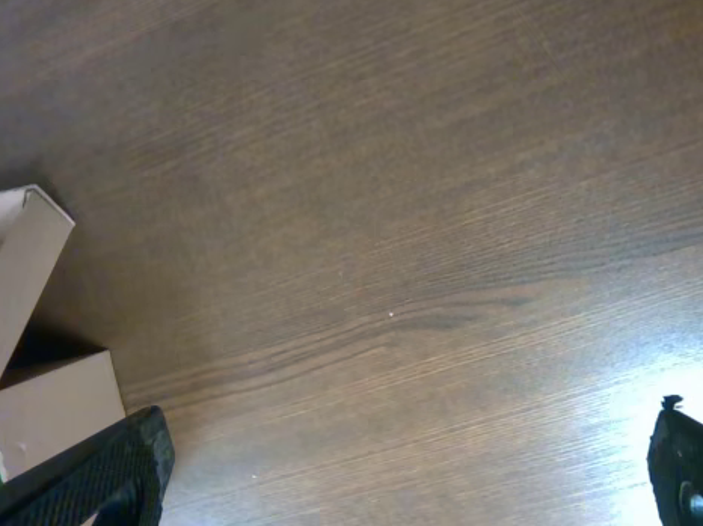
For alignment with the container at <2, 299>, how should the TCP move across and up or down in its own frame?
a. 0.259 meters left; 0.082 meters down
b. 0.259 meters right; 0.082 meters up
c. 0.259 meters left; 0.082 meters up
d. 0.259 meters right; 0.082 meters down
a
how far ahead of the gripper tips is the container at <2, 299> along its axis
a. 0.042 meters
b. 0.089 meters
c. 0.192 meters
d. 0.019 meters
c
